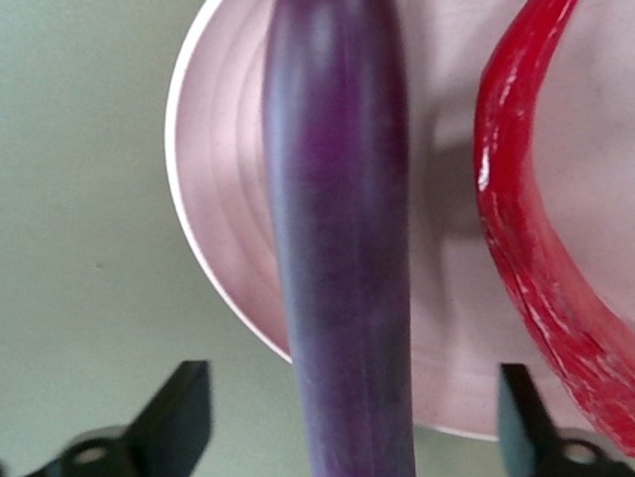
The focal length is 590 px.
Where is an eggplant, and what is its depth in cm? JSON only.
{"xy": [337, 247], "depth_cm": 13.9}
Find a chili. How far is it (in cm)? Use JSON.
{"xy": [546, 232], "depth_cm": 17.3}
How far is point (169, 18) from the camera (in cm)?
17.8
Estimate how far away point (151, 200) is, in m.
0.221
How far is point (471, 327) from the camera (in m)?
0.208
